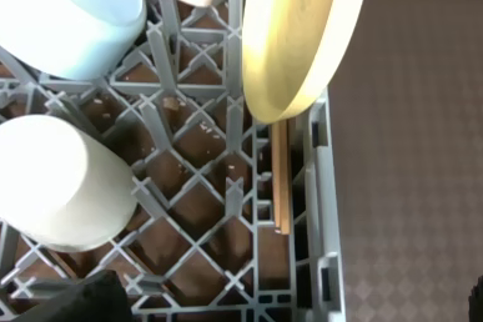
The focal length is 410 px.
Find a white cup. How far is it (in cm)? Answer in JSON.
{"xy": [50, 180], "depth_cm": 21.1}
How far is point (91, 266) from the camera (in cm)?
29.0
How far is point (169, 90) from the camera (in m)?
0.333
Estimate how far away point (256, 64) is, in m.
0.317
